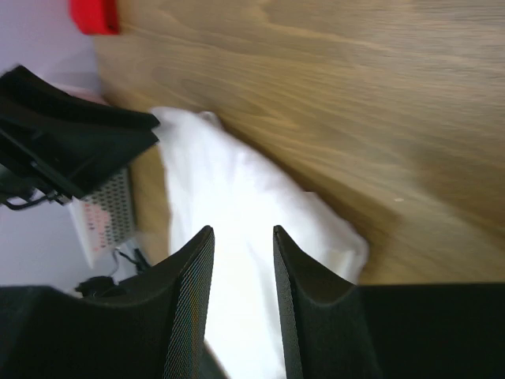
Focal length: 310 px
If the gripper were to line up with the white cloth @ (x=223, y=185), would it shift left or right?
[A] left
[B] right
[A]
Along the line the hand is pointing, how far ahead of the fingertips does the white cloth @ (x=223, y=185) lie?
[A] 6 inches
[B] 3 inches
[B]
